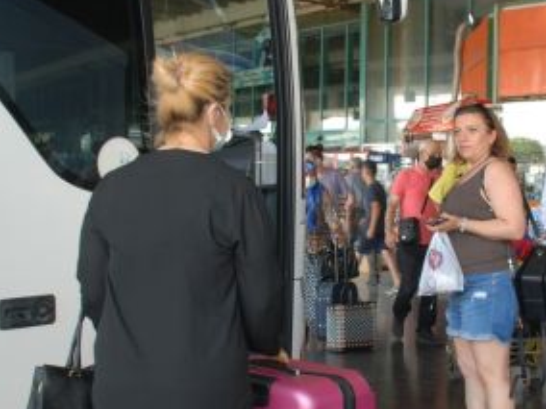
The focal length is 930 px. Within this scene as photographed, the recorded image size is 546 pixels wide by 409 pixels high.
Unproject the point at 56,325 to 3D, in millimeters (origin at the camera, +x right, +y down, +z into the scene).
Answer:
(-885, 497, 3845)

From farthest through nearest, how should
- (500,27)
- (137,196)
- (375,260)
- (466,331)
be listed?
(500,27), (375,260), (466,331), (137,196)

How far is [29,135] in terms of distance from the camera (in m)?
3.78

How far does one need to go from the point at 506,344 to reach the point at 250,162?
1.61 metres

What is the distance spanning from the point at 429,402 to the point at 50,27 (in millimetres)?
3885

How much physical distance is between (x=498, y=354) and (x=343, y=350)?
157 inches

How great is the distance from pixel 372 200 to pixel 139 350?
10.8 metres

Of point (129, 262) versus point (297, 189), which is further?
point (297, 189)

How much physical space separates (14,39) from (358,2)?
19.1 metres

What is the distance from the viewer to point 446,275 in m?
4.40

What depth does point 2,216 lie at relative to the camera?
3.69 m

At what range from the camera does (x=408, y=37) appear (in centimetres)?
2127

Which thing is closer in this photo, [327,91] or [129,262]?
[129,262]

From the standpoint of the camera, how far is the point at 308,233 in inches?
398

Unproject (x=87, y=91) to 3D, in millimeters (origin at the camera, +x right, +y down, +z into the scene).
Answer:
(-789, -484, 3990)

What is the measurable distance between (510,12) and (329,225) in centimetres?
923

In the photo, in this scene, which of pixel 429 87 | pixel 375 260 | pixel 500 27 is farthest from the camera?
pixel 429 87

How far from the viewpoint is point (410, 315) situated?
10.7m

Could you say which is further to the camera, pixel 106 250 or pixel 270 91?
pixel 270 91

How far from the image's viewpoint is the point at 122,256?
236 centimetres

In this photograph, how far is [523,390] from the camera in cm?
665

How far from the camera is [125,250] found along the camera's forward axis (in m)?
2.35

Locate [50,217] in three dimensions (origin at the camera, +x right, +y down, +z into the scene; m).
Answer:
(-0.90, 0.05, 3.82)
